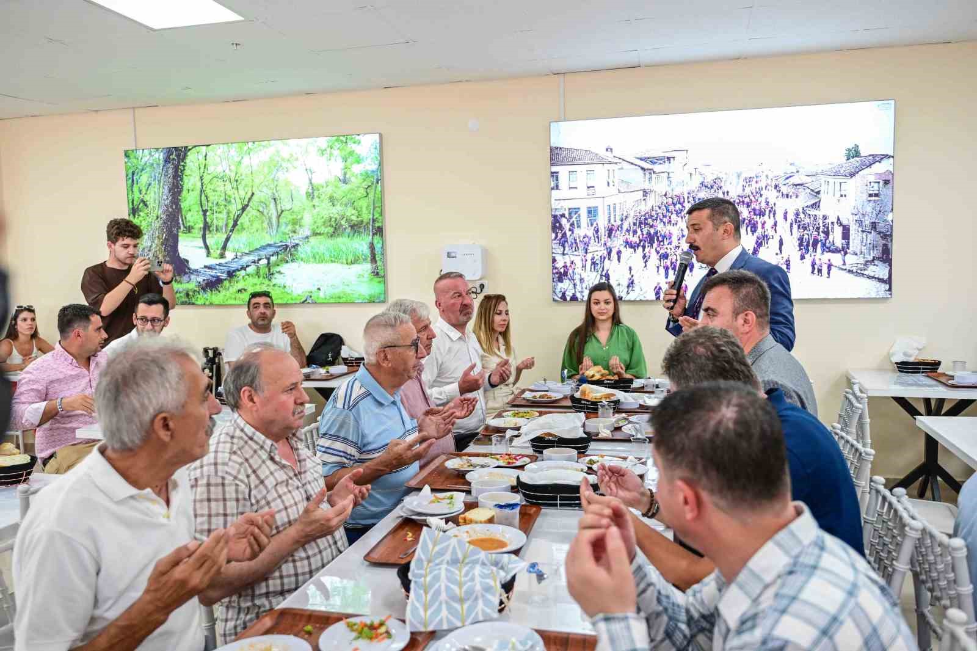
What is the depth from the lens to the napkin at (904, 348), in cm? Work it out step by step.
Edges: (889, 351), (925, 345)
Physical span across the view ≈ 26.1 cm
Apparent span = √((925 - 889)² + (351 - 345)²) = 36 px
Focal length ≈ 730 px
Depth = focal length × physical span / apparent span = 730 × 26.1 / 36 = 529.2 cm
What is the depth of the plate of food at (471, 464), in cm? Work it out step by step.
Edges: (444, 464), (497, 464)
Physical span across the view ≈ 19.9 cm
Apparent span = 497 - 444 = 53 px
Depth = focal length × physical span / apparent span = 730 × 19.9 / 53 = 274.1 cm
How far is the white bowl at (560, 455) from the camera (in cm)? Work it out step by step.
Edges: (542, 453), (577, 455)
Physical span across the view ≈ 13.4 cm
Apparent span = √((577 - 542)² + (455 - 453)²) = 35 px
Depth = focal length × physical span / apparent span = 730 × 13.4 / 35 = 279.5 cm
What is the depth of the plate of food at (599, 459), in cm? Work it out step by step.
Edges: (582, 463), (624, 458)
Physical span across the view ≈ 16.2 cm
Apparent span = √((624 - 582)² + (463 - 458)²) = 42 px
Depth = focal length × physical span / apparent span = 730 × 16.2 / 42 = 281.6 cm
